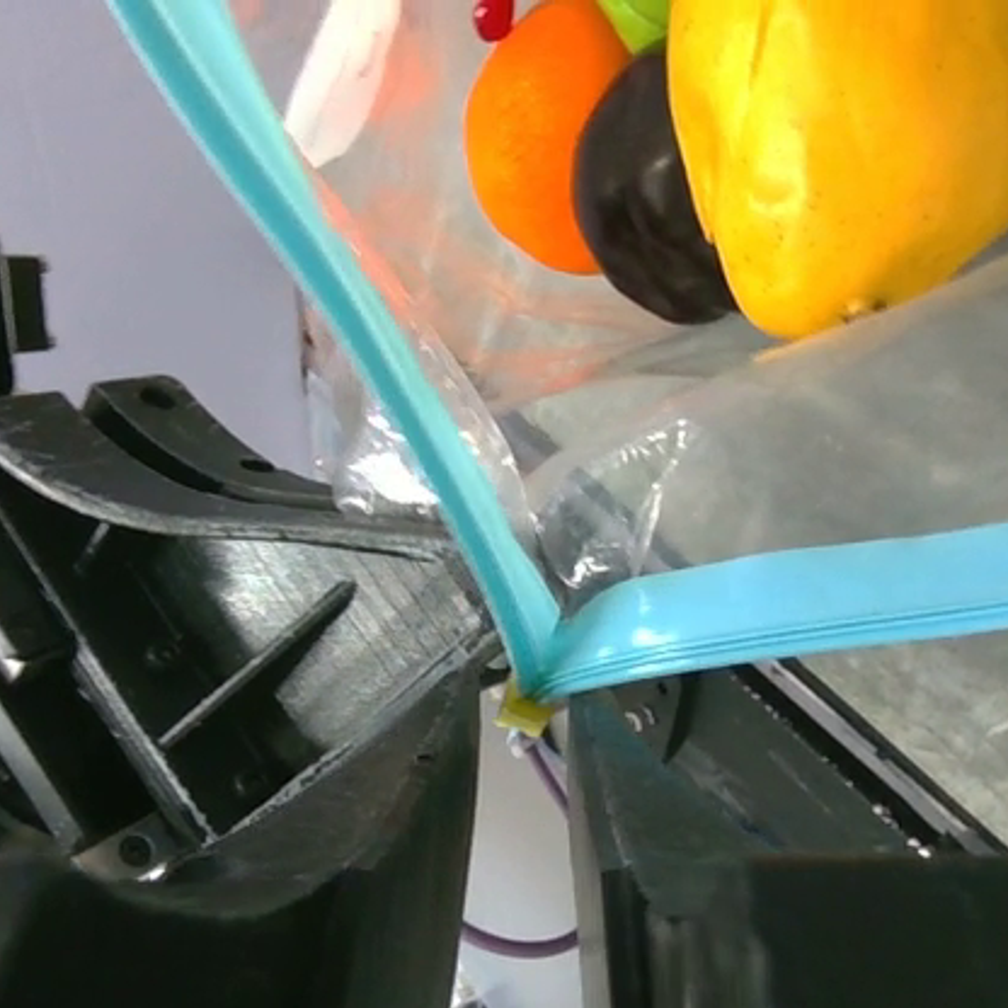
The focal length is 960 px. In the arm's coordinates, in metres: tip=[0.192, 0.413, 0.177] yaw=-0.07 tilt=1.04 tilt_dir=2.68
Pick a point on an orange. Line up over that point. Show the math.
Orange: pixel (560, 59)
Where the gripper would land: (522, 693)
Error right in the image ~ -0.121 m (measured parallel to the ground, though from here the point appears right of the landing spot)
Error up in the image ~ 0.083 m
Image right, in the arm's axes = (cos(yaw), sin(yaw)) = (cos(-0.07), sin(-0.07)) = (0.998, -0.070)
Image up, in the arm's axes = (-sin(yaw), cos(yaw)) = (0.070, 0.998)
Move = error right * image right + error up * image up = -0.121 * (0.998, -0.070) + 0.083 * (0.070, 0.998) = (-0.115, 0.091) m
New position = tip + move = (0.192, 0.413) + (-0.115, 0.091) = (0.077, 0.504) m
Distance to move = sqrt((-0.115)**2 + 0.091**2) = 0.147 m
Lined up already (within 0.02 m)? 0.147 >= 0.02, so no
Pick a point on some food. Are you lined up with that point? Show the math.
Food: pixel (866, 144)
Where the gripper would land: (522, 693)
Error right in the image ~ -0.017 m (measured parallel to the ground, though from here the point appears right of the landing spot)
Error up in the image ~ 0.073 m
Image right, in the arm's axes = (cos(yaw), sin(yaw)) = (cos(-0.07), sin(-0.07)) = (0.998, -0.070)
Image up, in the arm's axes = (-sin(yaw), cos(yaw)) = (0.070, 0.998)
Move = error right * image right + error up * image up = -0.017 * (0.998, -0.070) + 0.073 * (0.070, 0.998) = (-0.012, 0.074) m
New position = tip + move = (0.192, 0.413) + (-0.012, 0.074) = (0.180, 0.487) m
Distance to move = sqrt((-0.012)**2 + 0.074**2) = 0.075 m
Lined up (within 0.02 m)? 0.075 >= 0.02, so no
